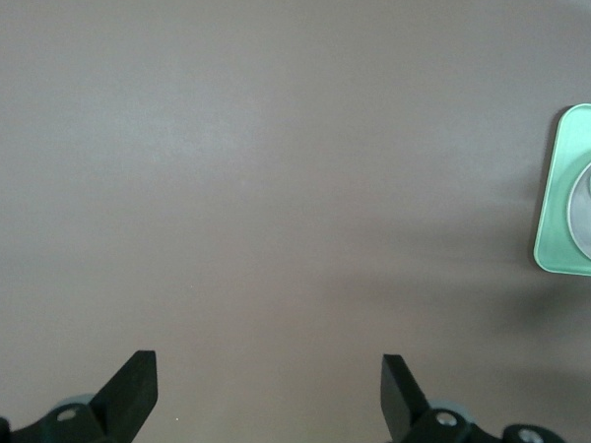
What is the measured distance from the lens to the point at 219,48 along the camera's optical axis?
1.950ft

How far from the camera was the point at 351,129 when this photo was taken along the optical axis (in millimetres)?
606

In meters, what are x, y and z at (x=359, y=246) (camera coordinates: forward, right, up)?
(0.625, 0.104, -0.041)

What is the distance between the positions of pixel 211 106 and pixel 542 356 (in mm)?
690

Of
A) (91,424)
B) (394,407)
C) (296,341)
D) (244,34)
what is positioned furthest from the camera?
(296,341)

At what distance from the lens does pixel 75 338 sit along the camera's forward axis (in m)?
0.64

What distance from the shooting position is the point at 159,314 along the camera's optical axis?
639mm

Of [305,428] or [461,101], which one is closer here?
[461,101]

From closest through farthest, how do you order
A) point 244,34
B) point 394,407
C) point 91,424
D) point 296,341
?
point 91,424 < point 394,407 < point 244,34 < point 296,341

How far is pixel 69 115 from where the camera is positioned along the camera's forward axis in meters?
0.61

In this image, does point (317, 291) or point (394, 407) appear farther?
point (317, 291)

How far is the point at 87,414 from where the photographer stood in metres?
0.10

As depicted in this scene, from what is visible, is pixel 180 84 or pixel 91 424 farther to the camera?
pixel 180 84

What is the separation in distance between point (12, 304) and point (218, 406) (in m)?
0.39

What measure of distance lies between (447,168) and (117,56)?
21.59 inches

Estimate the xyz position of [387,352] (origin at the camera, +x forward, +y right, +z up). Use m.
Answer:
(0.643, 0.157, -0.224)

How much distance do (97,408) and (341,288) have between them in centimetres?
54.0

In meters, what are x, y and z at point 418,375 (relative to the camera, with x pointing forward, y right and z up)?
(0.647, 0.211, -0.265)

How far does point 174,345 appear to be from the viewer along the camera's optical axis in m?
0.65

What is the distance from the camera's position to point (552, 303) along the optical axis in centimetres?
63.2

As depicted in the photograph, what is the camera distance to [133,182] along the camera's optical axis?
0.62 m

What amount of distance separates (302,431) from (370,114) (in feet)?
1.81

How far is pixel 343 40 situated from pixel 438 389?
1.957 feet
